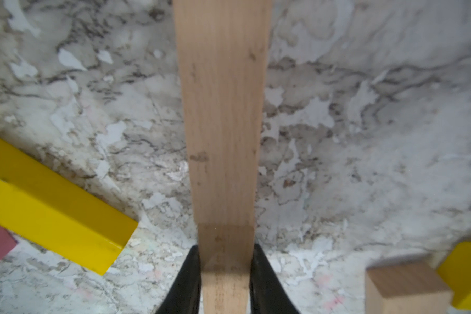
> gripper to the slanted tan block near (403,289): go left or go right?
right
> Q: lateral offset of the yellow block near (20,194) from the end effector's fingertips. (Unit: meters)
left 0.083 metres
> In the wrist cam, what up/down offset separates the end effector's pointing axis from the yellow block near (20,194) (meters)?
up 0.043 metres
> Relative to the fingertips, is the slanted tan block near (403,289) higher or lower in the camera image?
lower
